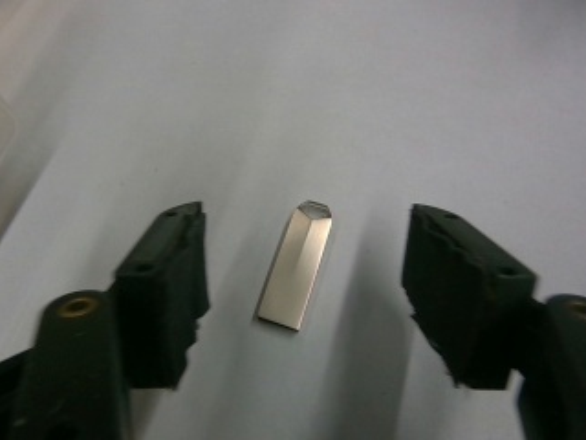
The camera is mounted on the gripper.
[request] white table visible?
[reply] Yep
